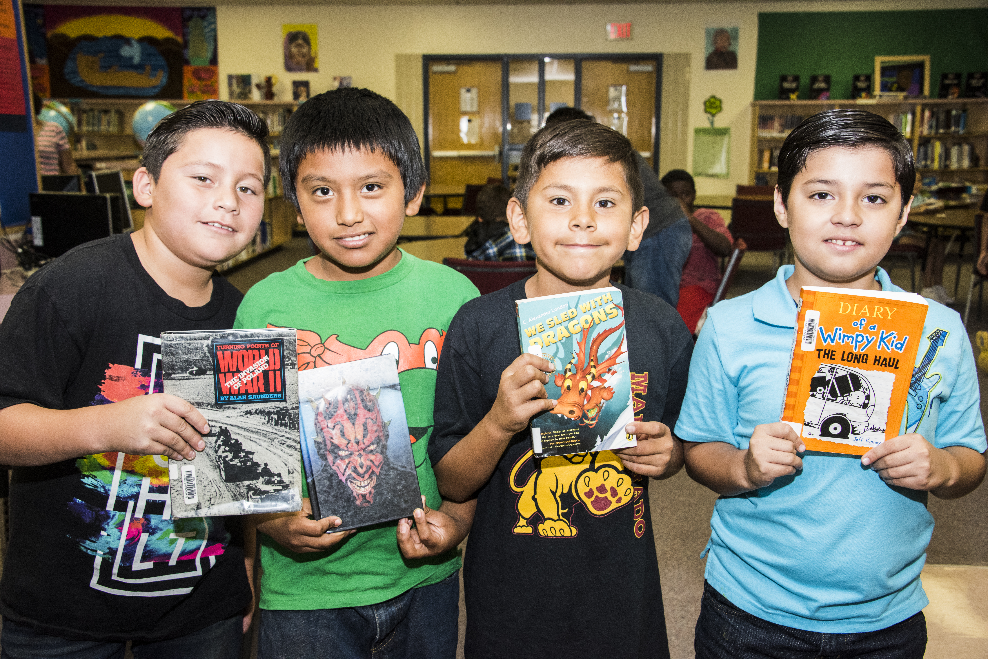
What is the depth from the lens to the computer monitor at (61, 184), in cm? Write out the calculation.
Opposite edges: (42, 183), (80, 183)
Real size parallel to the image plane ≈ 21.8 cm
Size in the image = 80 − 42 = 38 px
Focal length ≈ 660 px
Distance from the camera = focal length × real size ÷ size in the image = 660 × 21.8 ÷ 38 = 378.6 cm
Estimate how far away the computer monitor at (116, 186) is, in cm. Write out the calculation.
Opposite edges: (108, 170), (122, 230)
Real size parallel to the image plane ≈ 35.6 cm
Size in the image = √((122 − 108)² + (230 − 170)²) = 62 px
Distance from the camera = focal length × real size ÷ size in the image = 660 × 35.6 ÷ 62 = 379.0 cm
